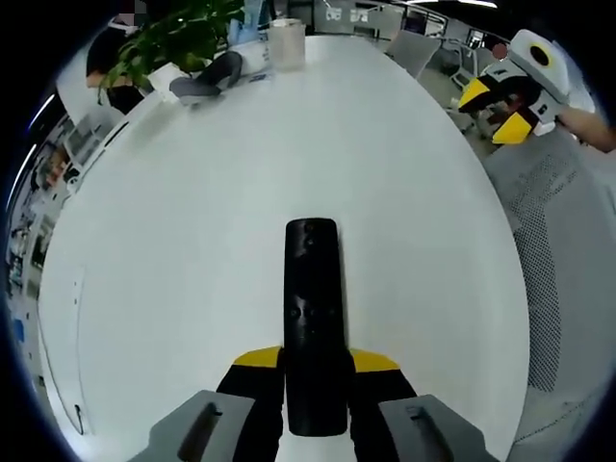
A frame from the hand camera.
Can you tell if pixel <378, 312> is closer to the camera than pixel <179, 233>? (Y/N)
Y
How far back from pixel <187, 373> is pixel <453, 244> along the optical axis? Use m.
~0.04 m
Find which of pixel <312, 78> and pixel <166, 362> lies farther from the camera.
Pixel <312, 78>
What's the depth of pixel <186, 337> in this frame? Use m.
~0.13 m
Q: distance between pixel <186, 337> and pixel <179, 233>? Use m.
~0.10 m
